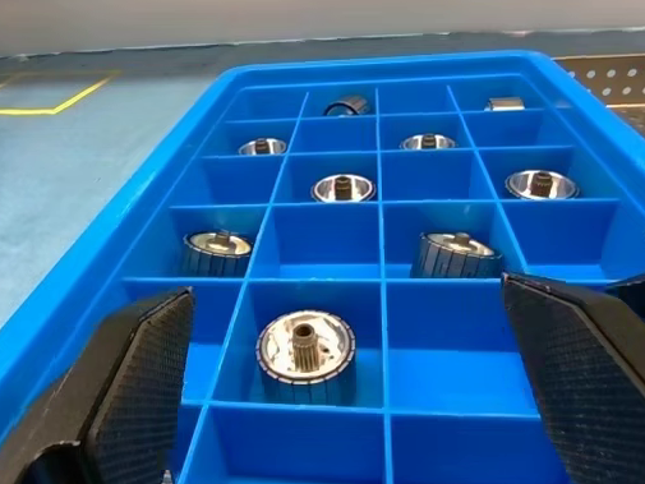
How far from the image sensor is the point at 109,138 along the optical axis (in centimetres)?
43.2

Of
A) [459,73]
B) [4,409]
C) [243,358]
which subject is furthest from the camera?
[459,73]

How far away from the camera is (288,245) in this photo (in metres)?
0.240

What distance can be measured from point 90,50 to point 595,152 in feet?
2.315

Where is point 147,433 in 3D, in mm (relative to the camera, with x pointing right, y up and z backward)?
(-27, -29, -76)

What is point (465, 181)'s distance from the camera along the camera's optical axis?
0.269 metres

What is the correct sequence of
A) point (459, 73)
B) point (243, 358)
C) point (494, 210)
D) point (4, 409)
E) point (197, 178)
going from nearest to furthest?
1. point (4, 409)
2. point (243, 358)
3. point (494, 210)
4. point (197, 178)
5. point (459, 73)

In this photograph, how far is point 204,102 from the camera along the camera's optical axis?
1.000ft

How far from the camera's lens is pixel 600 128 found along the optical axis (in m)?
0.235

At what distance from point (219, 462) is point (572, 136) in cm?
22.6

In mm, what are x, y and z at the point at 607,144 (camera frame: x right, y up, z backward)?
(126, 43, -226)

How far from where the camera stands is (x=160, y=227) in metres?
0.222

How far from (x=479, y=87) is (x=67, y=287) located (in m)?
0.284

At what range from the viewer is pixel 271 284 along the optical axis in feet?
0.614

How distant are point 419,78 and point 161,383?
1.005 ft

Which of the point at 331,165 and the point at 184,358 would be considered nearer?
the point at 184,358

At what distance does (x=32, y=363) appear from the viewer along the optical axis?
141 mm

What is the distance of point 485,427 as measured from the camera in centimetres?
13.4

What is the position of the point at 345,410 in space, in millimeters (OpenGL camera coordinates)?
(6, -45, -138)

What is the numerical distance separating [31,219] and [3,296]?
0.084m

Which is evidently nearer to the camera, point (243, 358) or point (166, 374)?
point (166, 374)
